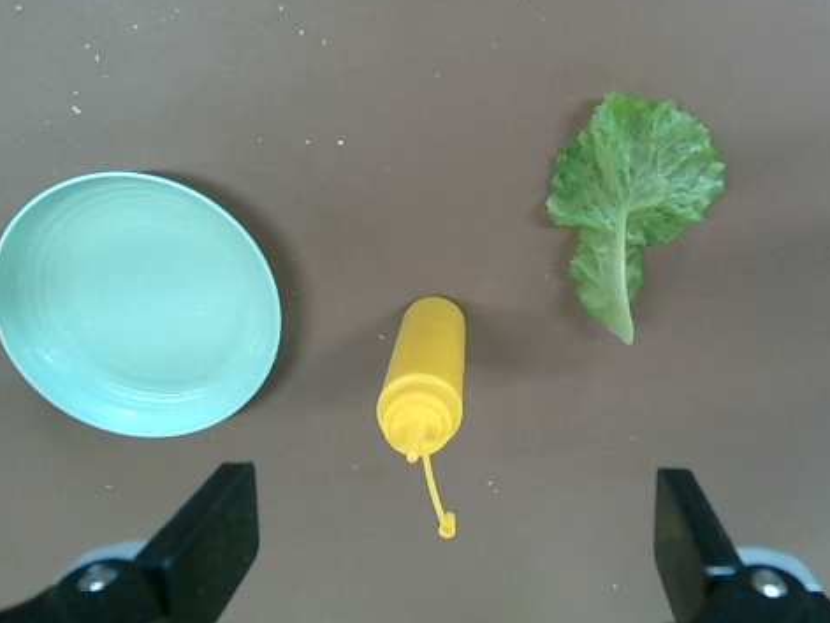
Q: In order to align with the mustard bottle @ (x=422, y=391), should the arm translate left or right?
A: left
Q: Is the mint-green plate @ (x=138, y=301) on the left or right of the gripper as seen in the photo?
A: left
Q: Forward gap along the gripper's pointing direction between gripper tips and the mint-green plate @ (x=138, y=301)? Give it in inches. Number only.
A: 13.0
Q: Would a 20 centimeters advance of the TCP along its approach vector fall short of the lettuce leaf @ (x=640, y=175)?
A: Yes
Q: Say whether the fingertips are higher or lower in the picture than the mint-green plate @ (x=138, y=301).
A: Lower
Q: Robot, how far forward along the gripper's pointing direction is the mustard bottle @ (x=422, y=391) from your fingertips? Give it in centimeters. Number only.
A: 19.7
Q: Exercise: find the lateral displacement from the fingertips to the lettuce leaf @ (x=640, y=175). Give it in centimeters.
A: 10.6 to the right
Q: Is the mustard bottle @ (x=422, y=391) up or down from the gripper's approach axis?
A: down
